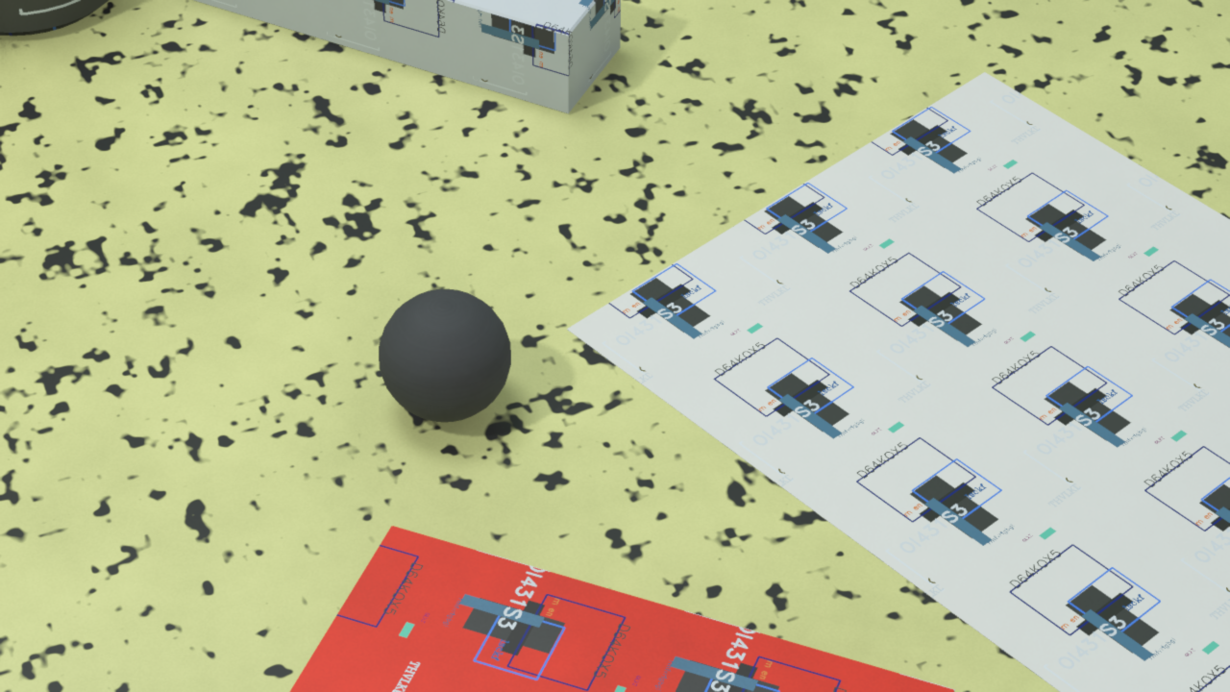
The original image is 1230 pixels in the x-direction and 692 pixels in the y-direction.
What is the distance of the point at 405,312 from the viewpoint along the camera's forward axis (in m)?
0.958

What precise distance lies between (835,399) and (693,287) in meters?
0.071

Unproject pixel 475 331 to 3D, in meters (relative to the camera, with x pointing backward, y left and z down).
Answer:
(-0.953, 0.044, -0.005)

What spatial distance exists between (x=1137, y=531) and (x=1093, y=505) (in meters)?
0.017

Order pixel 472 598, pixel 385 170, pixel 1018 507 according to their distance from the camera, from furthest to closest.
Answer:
pixel 385 170
pixel 1018 507
pixel 472 598

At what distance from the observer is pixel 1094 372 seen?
3.275 ft

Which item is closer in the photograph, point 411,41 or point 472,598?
point 472,598

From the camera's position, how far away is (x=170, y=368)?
3.265ft

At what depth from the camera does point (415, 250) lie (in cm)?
104.0

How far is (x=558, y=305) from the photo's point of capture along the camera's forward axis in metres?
1.020

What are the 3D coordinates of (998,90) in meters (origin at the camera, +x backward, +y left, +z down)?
(-1.110, -0.141, -0.094)

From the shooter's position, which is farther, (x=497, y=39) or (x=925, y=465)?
(x=497, y=39)

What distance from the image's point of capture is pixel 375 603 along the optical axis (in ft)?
2.926

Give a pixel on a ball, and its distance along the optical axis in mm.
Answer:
(445, 355), 948 mm

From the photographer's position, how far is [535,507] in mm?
950

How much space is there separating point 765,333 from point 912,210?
0.084m

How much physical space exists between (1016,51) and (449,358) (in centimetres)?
29.4

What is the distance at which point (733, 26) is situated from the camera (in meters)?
1.138
